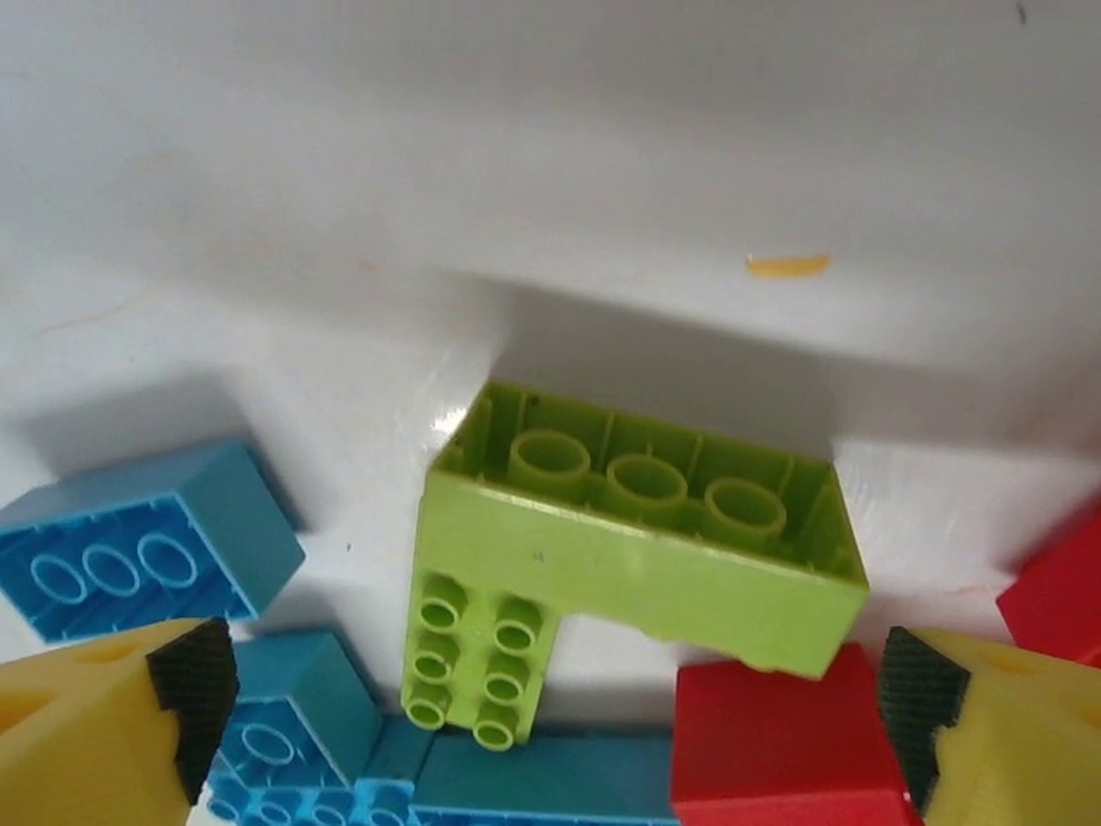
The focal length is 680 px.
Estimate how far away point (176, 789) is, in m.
0.083
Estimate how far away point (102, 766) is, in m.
0.069
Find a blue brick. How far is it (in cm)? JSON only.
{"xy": [178, 534], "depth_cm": 13.0}
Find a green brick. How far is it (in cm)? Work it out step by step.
Pixel: (682, 534)
Endpoints: (427, 481), (864, 577)
Size in pixels = sqrt((864 - 427)^2 + (577 - 481)^2) = 447 px
Real size ≈ 6.3 cm
Depth = focal length * real size / size in pixels = 680 * 6.3 / 447 = 9.6 cm
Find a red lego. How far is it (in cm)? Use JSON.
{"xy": [775, 749], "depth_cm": 12.3}
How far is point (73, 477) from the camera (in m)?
0.158
